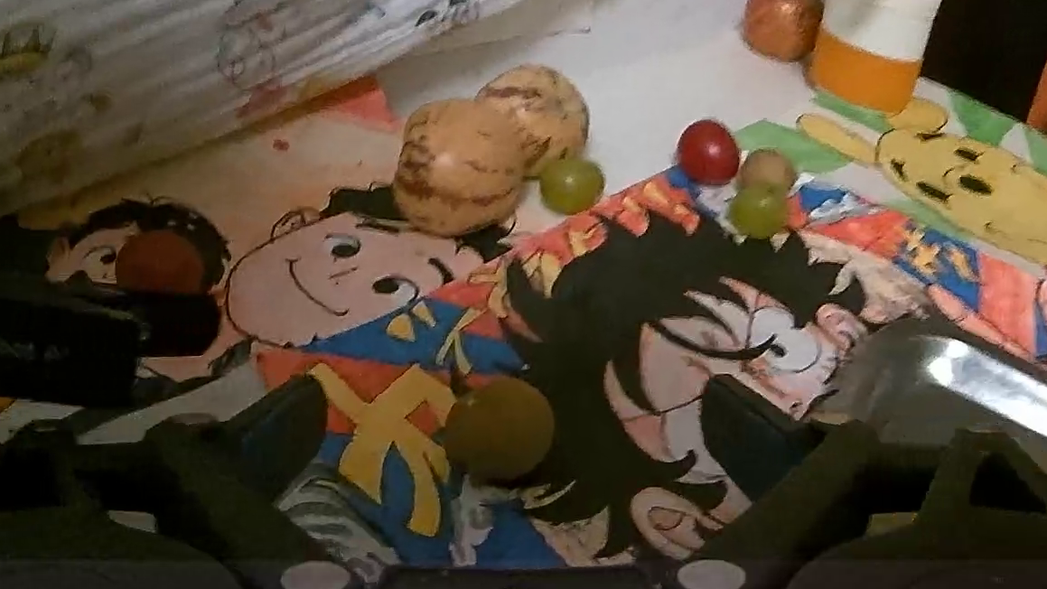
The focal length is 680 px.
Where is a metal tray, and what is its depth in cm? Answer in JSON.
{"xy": [1004, 386], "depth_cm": 20.1}
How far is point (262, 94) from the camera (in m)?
0.29
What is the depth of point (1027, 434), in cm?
18.6
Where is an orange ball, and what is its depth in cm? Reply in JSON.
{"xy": [783, 22], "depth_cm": 47.7}
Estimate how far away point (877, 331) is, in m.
0.24
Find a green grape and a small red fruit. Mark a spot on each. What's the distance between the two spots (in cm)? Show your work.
Green grape: at (571, 184), depth ~ 28.9 cm
Small red fruit: at (708, 151), depth ~ 31.7 cm
Gap in the image plane ~ 7.2 cm
Depth gap = 31.7 - 28.9 = 2.8 cm
Total distance = sqrt(gap in the image plane**2 + depth gap**2) = sqrt(7.2**2 + 2.8**2) = 7.7 cm
